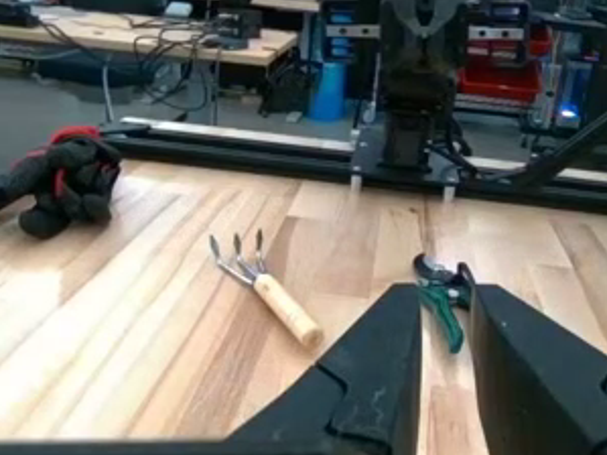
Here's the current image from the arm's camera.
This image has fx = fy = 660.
- less depth (the spot at pixel (605, 193) vs the spot at pixel (461, 435)): The spot at pixel (461, 435).
- farther of the spot at pixel (244, 86) and the spot at pixel (118, 240): The spot at pixel (244, 86).
- estimated depth of the spot at pixel (431, 131): 74.1 cm.
